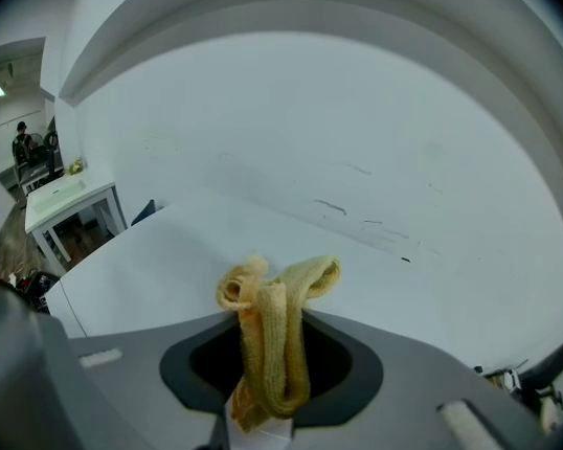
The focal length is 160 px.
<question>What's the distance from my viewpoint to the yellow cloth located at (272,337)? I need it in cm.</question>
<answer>8.0cm</answer>
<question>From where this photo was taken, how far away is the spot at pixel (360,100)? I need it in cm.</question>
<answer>24.2cm</answer>
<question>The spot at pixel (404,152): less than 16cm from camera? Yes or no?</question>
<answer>No</answer>
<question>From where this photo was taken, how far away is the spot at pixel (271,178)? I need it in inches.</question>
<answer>14.7in</answer>
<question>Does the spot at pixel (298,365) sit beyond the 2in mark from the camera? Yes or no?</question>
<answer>Yes</answer>
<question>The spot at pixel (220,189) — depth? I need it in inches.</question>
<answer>17.2in</answer>
